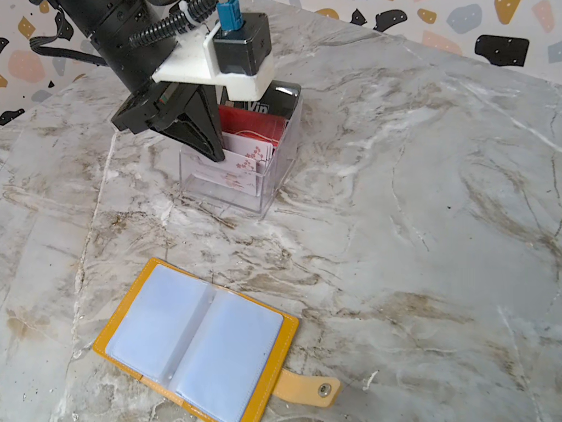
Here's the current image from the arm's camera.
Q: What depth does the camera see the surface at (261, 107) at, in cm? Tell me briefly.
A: Around 41.8 cm.
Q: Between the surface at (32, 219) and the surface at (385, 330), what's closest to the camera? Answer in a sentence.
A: Pretty sure it's the surface at (385, 330).
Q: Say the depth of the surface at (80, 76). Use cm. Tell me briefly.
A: Somewhere near 65.7 cm.
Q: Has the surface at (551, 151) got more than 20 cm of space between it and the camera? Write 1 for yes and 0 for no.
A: 1
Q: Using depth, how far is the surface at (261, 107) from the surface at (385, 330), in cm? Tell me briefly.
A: Just about 24.2 cm.
